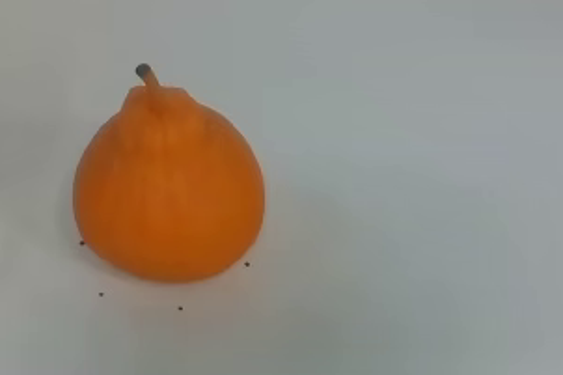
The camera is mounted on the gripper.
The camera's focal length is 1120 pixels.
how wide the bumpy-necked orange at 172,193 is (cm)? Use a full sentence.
The physical width of the bumpy-necked orange at 172,193 comes out to 8.3 centimetres.
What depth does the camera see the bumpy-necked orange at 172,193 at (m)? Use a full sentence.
The range from the camera to the bumpy-necked orange at 172,193 is 0.463 metres.
